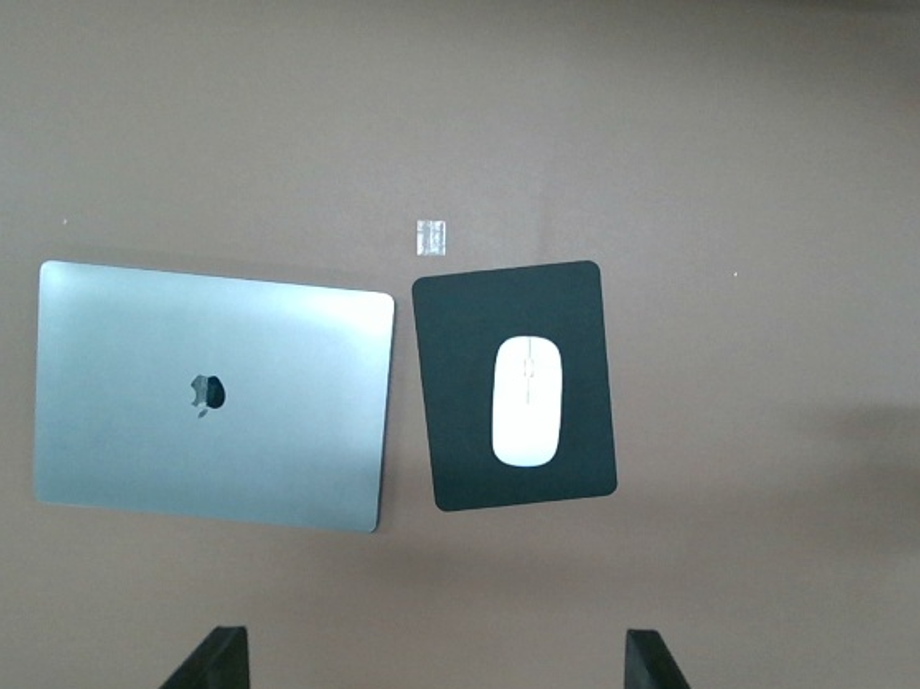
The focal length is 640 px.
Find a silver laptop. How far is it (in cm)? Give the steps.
Pixel: (203, 396)
Edge pixels: (36, 379), (384, 413)
Span in the image = sqrt((384 - 36)^2 + (413 - 379)^2) = 350 px
True span ≈ 30.4 cm
Distance = focal length * true span / span in the image = 640 * 30.4 / 350 = 55.6 cm
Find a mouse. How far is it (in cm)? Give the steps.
Pixel: (526, 394)
Edge pixels: (523, 467), (531, 337)
Span in the image = sqrt((531 - 523)^2 + (467 - 337)^2) = 130 px
True span ≈ 11.5 cm
Distance = focal length * true span / span in the image = 640 * 11.5 / 130 = 56.6 cm
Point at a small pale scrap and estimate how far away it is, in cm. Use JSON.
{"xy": [431, 239], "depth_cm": 54.9}
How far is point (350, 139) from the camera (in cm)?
54.0
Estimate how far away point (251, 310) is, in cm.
54.4
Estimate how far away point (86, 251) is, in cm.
54.9
